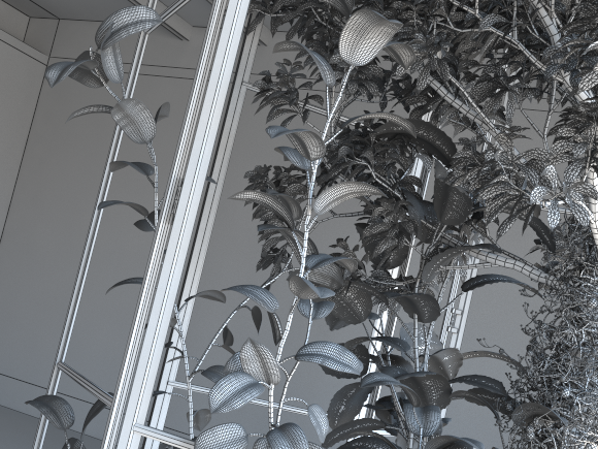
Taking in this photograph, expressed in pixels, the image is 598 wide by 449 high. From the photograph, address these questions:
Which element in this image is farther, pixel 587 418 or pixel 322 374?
pixel 322 374

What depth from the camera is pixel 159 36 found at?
31.8ft

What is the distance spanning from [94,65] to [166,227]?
1.52 feet

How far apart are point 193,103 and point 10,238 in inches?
329

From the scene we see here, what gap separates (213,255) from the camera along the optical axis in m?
8.85

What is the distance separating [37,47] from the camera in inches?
409

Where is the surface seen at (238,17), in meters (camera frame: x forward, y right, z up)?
(2.14, -0.14, 0.48)

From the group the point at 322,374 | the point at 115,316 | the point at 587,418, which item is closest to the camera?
the point at 587,418

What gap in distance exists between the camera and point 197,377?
8.64 m

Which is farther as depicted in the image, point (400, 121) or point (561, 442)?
point (561, 442)

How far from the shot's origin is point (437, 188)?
2751 millimetres

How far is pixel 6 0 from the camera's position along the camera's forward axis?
33.1ft

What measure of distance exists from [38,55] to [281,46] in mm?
8849

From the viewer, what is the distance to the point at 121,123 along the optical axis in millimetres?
2279

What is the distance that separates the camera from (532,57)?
2477 mm

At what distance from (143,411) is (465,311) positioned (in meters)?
2.49

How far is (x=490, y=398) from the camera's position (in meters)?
2.74

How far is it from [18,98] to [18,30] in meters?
0.97

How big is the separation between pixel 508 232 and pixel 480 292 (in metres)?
0.55

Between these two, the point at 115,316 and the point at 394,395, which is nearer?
the point at 394,395

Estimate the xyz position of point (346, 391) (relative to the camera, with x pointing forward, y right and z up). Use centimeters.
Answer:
(295, 15, -54)

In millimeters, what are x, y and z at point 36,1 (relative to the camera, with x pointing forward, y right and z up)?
(9896, -2866, 2433)

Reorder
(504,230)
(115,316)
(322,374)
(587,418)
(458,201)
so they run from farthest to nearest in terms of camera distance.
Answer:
(115,316) → (322,374) → (458,201) → (587,418) → (504,230)
